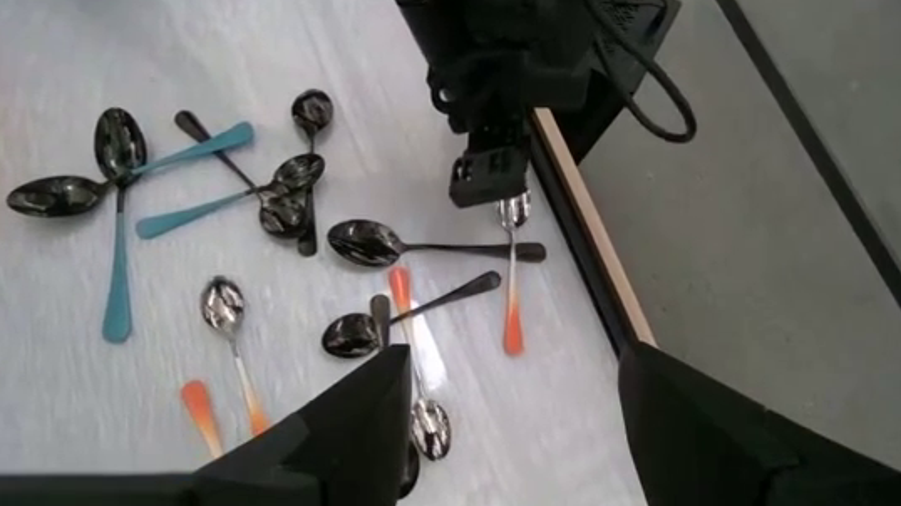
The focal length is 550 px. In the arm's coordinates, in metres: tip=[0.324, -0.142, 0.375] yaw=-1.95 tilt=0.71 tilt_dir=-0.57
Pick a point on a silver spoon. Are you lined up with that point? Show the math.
Silver spoon: at (221, 297)
Spot straight below the gripper: (396, 442)
Gap right in the image ≈ -0.153 m
Gap up in the image ≈ 0.118 m
Image right, in the arm's axes = (cos(yaw), sin(yaw)) = (cos(-1.95), sin(-1.95)) = (-0.370, -0.929)
Image up, in the arm's axes = (-sin(yaw), cos(yaw)) = (0.929, -0.370)
Move = gap right × image right + gap up × image up = -0.153 × (-0.370, -0.929) + 0.118 × (0.929, -0.370) = (0.166, 0.098) m
Target = tip + move = (0.324, -0.142) + (0.166, 0.098) = (0.490, -0.044) m
Distance to move = √(0.166² + 0.098²) = 0.193 m
Lined up (within 0.02 m)? 0.193 ≥ 0.02, so no
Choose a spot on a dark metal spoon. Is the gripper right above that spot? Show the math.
Dark metal spoon: at (367, 242)
Spot straight below the gripper: (396, 442)
Gap right in the image ≈ -0.033 m
Gap up in the image ≈ 0.171 m
Image right, in the arm's axes = (cos(yaw), sin(yaw)) = (cos(-1.95), sin(-1.95)) = (-0.370, -0.929)
Image up, in the arm's axes = (-sin(yaw), cos(yaw)) = (0.929, -0.370)
Move = gap right × image right + gap up × image up = -0.033 × (-0.370, -0.929) + 0.171 × (0.929, -0.370) = (0.171, -0.033) m
Target = tip + move = (0.324, -0.142) + (0.171, -0.033) = (0.495, -0.175) m
Distance to move = √(0.171² + (-0.033)²) = 0.174 m
Lined up (within 0.02 m)? 0.174 ≥ 0.02, so no
